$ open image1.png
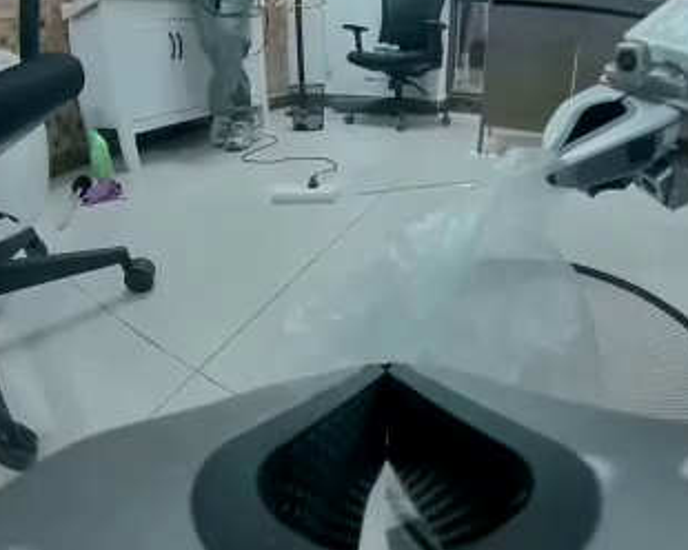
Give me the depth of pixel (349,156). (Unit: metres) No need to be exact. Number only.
1.4
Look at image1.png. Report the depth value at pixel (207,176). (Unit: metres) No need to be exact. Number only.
1.2
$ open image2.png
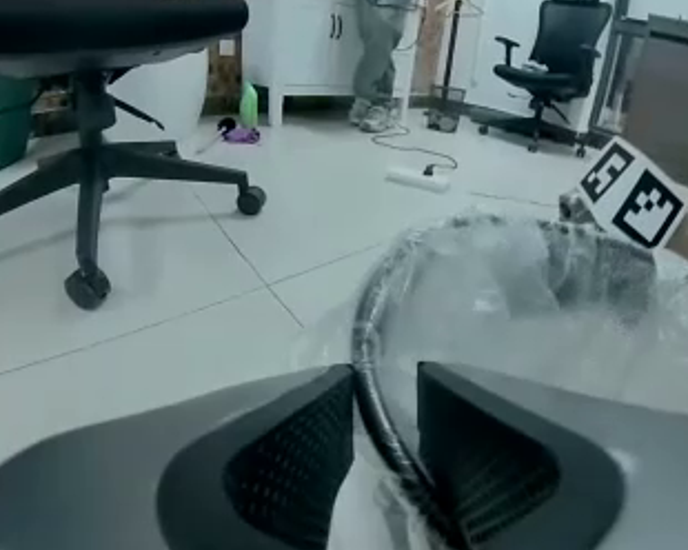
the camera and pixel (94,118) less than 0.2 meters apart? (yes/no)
No
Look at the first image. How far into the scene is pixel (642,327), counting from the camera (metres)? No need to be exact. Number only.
0.5
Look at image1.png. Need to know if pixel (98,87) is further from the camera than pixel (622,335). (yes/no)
Yes
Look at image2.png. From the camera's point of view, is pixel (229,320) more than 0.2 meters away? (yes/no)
Yes
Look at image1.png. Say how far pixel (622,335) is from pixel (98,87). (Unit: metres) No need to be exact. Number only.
2.0
